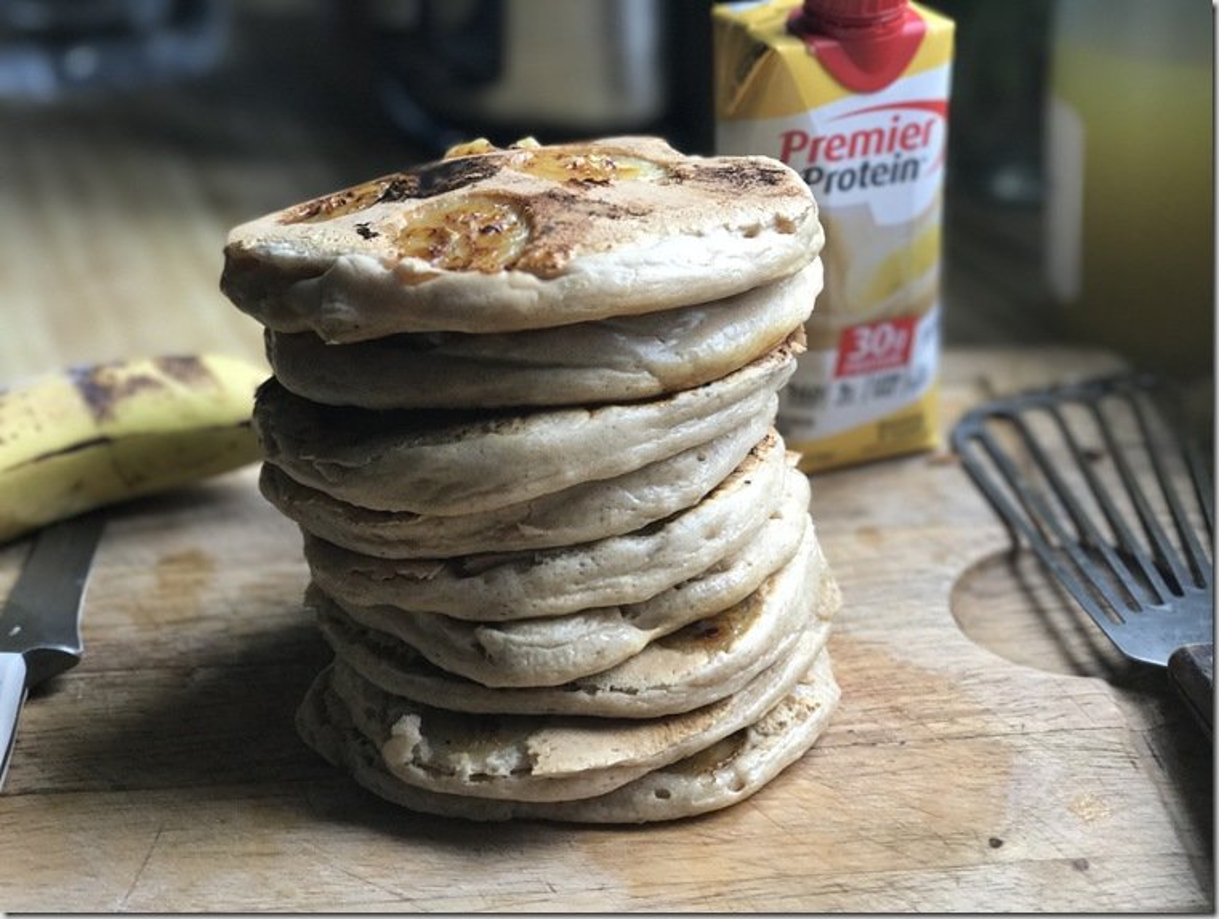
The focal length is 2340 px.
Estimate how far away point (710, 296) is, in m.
0.440
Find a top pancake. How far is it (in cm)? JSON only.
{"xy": [524, 242], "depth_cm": 44.2}
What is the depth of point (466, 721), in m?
0.466
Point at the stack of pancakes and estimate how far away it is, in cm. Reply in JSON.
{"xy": [550, 474], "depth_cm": 43.7}
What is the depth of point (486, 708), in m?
0.458
